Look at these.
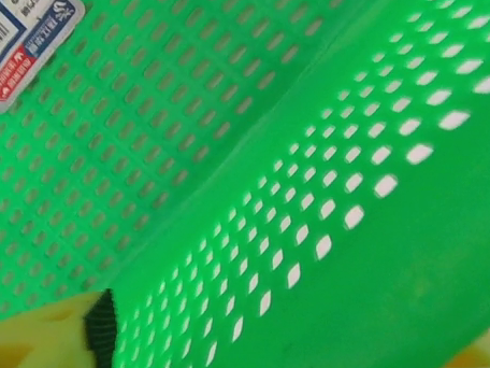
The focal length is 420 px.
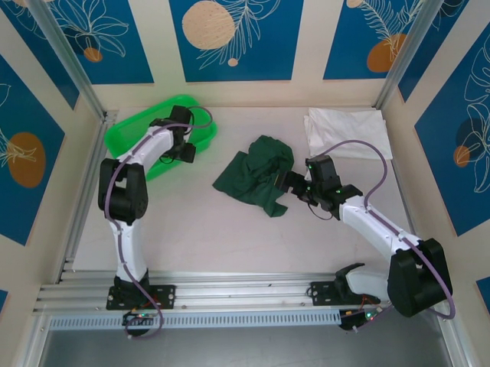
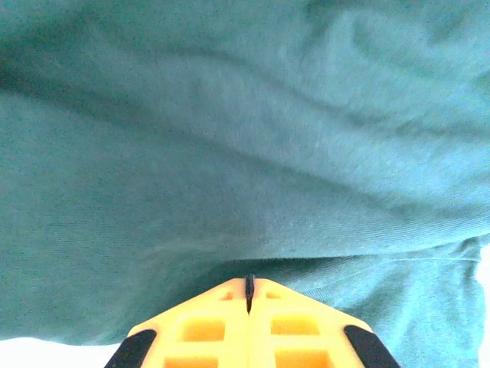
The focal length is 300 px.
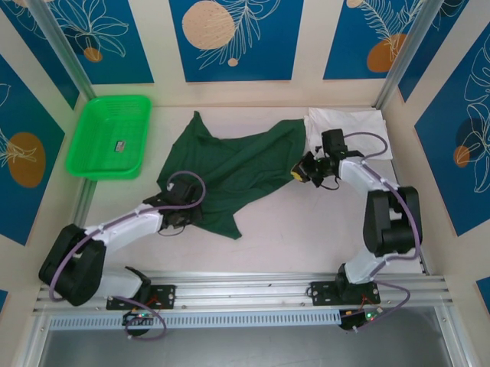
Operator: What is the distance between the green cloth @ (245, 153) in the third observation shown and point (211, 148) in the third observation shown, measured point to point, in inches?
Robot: 0.5 inches.
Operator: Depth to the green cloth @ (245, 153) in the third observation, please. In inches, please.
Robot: 4.8 inches.
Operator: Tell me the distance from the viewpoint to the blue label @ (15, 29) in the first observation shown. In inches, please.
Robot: 6.2 inches.
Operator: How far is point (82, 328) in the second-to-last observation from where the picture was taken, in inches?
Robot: 4.2 inches.
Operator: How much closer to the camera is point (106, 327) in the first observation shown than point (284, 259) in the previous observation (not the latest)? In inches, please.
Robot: 1.4 inches.
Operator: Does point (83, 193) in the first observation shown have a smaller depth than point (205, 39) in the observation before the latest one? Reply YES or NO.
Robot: NO.
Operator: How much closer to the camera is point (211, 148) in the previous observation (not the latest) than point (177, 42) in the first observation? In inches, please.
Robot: 1.4 inches.
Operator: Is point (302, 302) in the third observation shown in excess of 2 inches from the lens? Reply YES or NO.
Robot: YES.
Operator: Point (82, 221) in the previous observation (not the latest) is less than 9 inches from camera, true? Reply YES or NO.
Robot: YES.
